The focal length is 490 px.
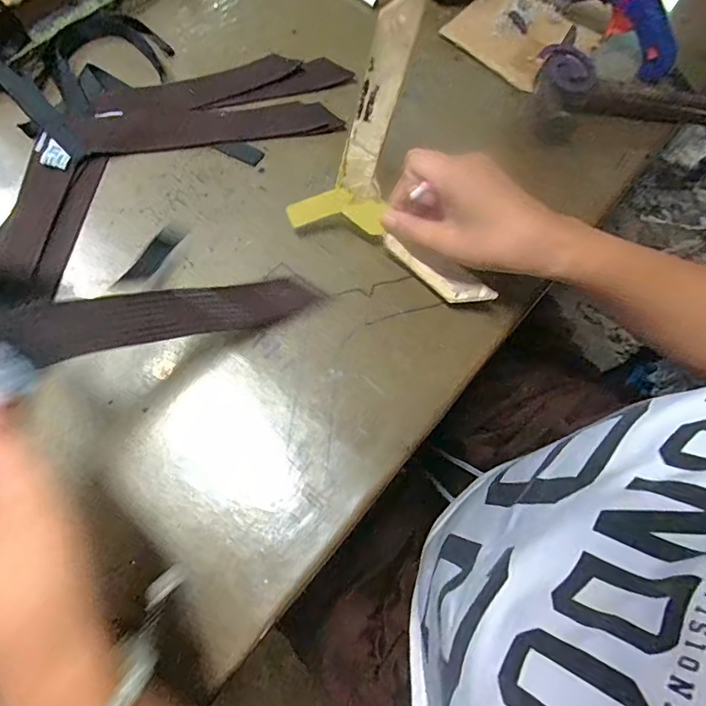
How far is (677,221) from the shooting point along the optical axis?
0.606m

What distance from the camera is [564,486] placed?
0.281 metres

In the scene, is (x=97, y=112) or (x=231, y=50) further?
(x=231, y=50)

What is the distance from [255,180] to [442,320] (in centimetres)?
19.4

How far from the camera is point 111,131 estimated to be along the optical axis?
0.392 metres

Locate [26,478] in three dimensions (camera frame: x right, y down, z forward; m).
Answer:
(-0.134, 0.052, 0.194)

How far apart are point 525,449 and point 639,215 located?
0.352m

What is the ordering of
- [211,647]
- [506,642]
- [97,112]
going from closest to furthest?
[506,642]
[211,647]
[97,112]

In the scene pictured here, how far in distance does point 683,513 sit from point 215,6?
0.536m

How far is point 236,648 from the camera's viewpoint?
0.289m

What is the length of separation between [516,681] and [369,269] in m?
0.272

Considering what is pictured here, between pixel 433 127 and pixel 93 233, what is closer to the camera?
pixel 93 233

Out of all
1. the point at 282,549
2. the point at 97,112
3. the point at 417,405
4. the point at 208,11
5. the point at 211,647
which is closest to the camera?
the point at 211,647

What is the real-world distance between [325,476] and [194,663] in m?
0.131

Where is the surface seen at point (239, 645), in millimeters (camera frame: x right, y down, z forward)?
(-67, 172, 290)

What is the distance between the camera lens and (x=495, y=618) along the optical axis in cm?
23.3

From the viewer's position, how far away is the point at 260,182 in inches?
15.79

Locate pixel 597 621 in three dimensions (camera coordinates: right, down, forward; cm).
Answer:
(9.4, 10.4, 20.2)

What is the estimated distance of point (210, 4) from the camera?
44.9 centimetres

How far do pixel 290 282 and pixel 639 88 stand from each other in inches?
14.34

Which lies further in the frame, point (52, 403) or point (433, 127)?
point (433, 127)

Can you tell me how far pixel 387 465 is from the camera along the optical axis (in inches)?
13.36

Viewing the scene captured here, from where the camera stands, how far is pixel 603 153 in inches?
17.52
